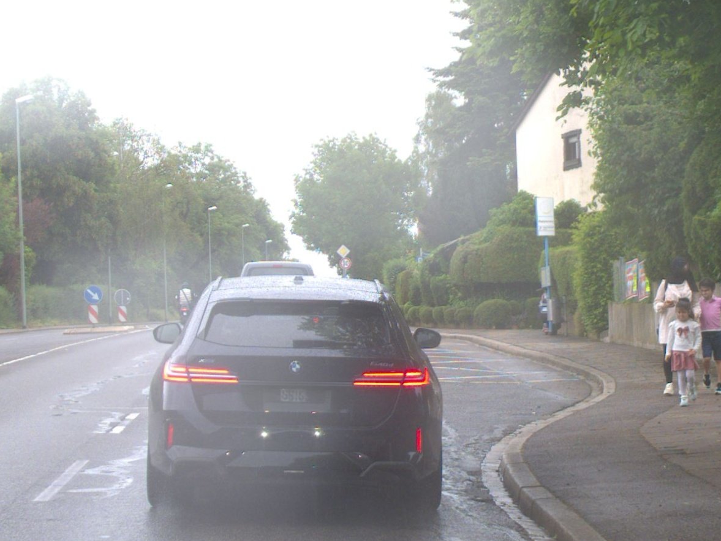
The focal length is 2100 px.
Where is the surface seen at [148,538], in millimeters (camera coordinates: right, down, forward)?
(-1241, 1558, 12262)

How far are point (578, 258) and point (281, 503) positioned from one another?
37056 millimetres

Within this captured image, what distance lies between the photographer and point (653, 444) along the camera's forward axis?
693 inches

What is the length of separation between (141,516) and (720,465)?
4.99 m

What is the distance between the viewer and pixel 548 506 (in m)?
13.5

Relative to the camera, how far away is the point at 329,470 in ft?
40.0

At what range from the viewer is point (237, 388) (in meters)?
12.3

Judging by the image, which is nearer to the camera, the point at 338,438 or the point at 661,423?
the point at 338,438

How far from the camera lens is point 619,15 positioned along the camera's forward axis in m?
15.1

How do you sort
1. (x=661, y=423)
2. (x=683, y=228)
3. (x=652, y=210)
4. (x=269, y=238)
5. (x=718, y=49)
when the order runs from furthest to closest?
(x=652, y=210)
(x=683, y=228)
(x=661, y=423)
(x=718, y=49)
(x=269, y=238)

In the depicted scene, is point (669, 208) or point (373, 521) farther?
point (669, 208)

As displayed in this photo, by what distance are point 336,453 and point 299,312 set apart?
2.96 ft

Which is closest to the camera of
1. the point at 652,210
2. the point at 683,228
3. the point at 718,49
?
the point at 718,49

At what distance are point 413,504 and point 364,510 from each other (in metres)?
0.46

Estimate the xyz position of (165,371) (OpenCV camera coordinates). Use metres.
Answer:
(-1.15, 0.59, 12.30)

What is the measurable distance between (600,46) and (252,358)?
18.2 ft

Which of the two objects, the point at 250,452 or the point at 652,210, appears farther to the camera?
the point at 652,210

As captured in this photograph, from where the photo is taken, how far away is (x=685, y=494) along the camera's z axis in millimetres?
13707

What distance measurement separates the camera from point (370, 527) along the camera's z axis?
12.5 metres

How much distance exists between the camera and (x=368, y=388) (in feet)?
40.5

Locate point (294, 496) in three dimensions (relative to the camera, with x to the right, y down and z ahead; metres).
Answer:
(-0.39, 1.31, 12.23)

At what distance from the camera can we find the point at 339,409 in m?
12.3

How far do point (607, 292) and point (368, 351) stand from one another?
3286cm
